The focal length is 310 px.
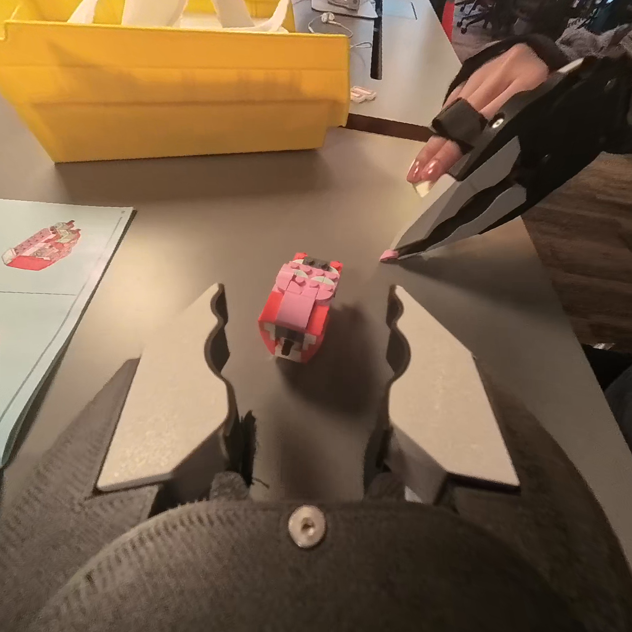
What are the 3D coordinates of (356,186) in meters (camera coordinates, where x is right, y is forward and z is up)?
(0.041, 0.319, 0.135)

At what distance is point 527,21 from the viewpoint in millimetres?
3112

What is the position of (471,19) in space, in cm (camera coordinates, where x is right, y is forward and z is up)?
(200.4, 401.0, 384.5)

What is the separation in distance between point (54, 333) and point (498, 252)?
0.342 meters

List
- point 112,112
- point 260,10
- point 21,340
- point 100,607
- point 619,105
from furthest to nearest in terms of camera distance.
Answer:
point 260,10, point 112,112, point 619,105, point 21,340, point 100,607

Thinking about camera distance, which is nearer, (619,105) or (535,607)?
(535,607)

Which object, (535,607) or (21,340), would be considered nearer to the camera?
(535,607)

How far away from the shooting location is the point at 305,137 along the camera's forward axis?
33.2 centimetres

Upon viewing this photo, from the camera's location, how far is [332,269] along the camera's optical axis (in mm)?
193

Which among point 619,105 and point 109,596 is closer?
point 109,596

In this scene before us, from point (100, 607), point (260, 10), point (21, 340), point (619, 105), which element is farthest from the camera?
point (260, 10)

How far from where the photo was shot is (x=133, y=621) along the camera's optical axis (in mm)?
40

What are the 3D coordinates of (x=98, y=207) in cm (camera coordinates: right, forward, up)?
(-17.9, 25.0, 9.0)

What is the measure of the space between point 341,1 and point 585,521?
45.19 inches

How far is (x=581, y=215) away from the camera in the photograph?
1661mm

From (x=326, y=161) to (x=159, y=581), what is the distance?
367mm

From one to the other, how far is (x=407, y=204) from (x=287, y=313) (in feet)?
0.711

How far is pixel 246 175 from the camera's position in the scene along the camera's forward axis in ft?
1.009

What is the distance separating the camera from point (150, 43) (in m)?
0.229

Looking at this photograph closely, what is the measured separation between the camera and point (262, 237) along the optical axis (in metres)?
0.255

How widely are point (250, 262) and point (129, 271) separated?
0.279ft

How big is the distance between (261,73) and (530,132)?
0.219 metres

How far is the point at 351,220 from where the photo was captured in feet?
0.933
